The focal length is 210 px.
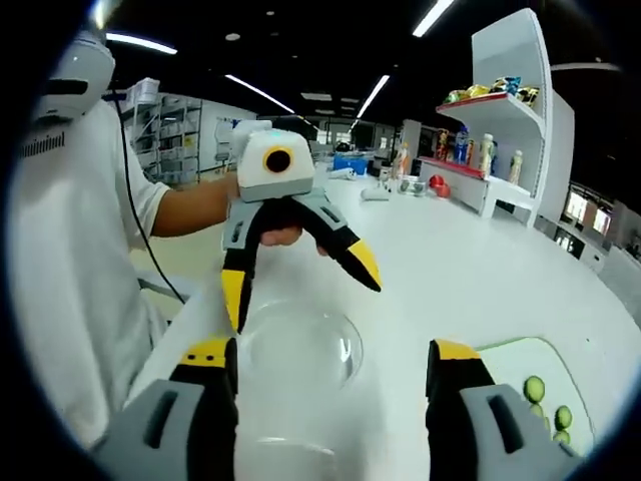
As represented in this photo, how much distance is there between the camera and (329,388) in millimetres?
133

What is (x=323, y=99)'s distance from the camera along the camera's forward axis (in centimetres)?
523.9

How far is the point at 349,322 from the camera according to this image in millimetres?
200

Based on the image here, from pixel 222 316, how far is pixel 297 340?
0.082m

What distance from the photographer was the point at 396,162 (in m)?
1.122

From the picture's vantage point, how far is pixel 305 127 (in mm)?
5776

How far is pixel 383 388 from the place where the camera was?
13.4 cm

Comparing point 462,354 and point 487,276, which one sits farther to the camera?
point 487,276

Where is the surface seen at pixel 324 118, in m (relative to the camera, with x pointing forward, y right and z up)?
(5.698, -0.300, 3.735)

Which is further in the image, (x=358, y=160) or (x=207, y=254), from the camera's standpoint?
(x=207, y=254)

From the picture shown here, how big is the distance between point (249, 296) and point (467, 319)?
9.30 inches

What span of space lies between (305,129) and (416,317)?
6.649 metres

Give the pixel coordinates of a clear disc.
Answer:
[297, 348]

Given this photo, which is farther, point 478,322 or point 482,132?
point 482,132

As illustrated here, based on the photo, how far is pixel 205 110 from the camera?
397.8 centimetres

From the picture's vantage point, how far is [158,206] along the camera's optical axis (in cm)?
24.6

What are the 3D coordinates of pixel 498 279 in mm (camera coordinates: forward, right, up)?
(285, 289, -67)

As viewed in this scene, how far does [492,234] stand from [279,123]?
262.11 inches
